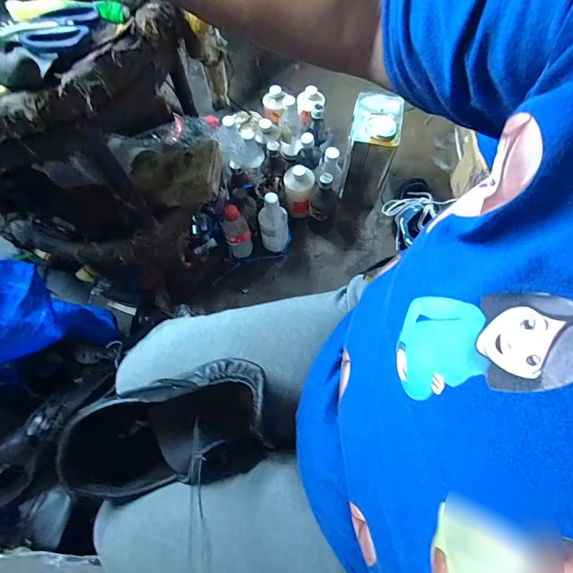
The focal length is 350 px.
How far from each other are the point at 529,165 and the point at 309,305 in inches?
11.20

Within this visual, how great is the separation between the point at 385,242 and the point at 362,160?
22.8 cm

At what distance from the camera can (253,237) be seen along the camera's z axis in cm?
89.6

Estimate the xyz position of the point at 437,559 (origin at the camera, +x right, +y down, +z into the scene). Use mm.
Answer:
(73, 132, 170)

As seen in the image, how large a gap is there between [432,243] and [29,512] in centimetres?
74.7

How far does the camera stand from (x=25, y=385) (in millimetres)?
655

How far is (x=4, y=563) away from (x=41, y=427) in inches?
6.89

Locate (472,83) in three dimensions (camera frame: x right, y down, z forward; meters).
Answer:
(0.107, -0.116, 0.201)

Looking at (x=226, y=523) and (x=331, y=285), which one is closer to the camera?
(x=226, y=523)

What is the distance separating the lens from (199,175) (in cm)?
58.5

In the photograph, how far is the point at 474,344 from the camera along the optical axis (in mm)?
163

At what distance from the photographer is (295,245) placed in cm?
91.6

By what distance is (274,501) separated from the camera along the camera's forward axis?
32.8 centimetres

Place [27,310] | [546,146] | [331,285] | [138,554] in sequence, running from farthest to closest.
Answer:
[331,285] → [27,310] → [138,554] → [546,146]

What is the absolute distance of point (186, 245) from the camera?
0.845 m

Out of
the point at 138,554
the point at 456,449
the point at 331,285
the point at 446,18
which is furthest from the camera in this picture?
the point at 331,285

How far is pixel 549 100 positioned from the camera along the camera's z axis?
138 mm

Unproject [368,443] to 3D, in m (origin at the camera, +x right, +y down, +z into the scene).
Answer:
(0.053, 0.101, 0.228)

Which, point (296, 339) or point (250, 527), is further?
point (296, 339)

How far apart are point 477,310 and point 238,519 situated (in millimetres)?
279

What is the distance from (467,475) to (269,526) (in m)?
0.223

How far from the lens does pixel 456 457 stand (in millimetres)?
163

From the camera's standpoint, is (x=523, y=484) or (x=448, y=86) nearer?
(x=523, y=484)
